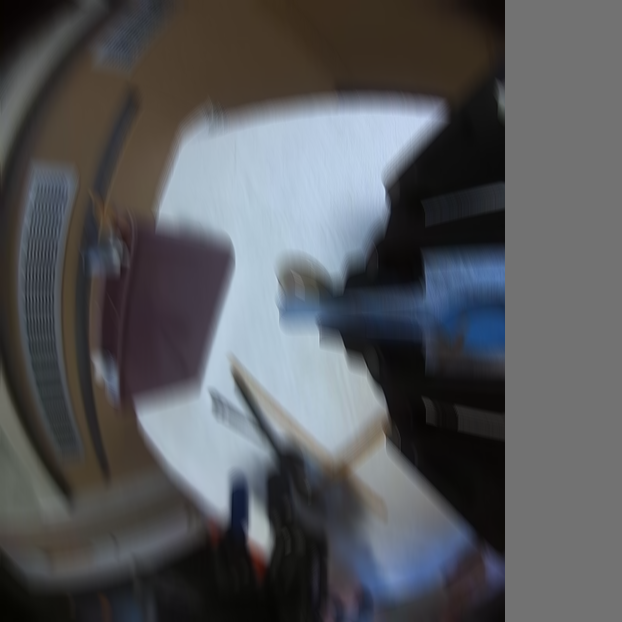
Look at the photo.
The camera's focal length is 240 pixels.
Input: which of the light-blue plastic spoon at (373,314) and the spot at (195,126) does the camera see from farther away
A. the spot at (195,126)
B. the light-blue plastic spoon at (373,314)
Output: A
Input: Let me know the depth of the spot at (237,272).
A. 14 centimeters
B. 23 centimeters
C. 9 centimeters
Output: B
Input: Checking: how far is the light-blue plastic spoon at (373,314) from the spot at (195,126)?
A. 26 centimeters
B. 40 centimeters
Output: B
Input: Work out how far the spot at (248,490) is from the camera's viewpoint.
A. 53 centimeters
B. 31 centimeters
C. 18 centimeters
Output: C
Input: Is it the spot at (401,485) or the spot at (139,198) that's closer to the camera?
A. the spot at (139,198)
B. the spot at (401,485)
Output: B
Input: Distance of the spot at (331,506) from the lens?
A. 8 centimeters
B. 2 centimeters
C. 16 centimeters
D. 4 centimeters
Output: C
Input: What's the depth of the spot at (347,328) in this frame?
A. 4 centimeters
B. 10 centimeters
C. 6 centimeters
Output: B
